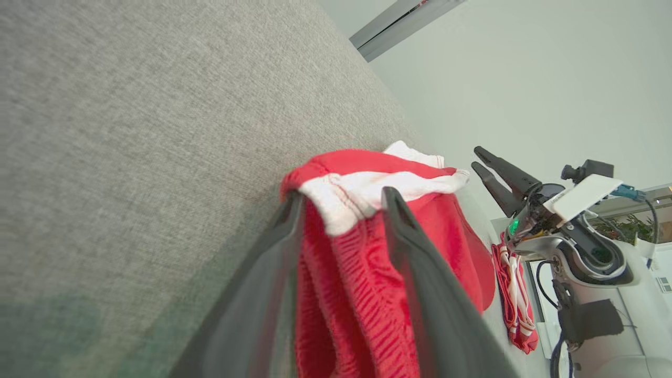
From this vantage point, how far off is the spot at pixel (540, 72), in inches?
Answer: 22.7 inches
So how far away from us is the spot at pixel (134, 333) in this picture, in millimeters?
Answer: 78 millimeters
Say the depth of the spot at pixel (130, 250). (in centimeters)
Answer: 8.3 centimeters
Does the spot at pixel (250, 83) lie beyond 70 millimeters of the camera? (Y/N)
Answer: Y
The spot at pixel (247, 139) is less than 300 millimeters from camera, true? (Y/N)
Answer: Y
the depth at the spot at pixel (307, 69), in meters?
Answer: 0.188 meters
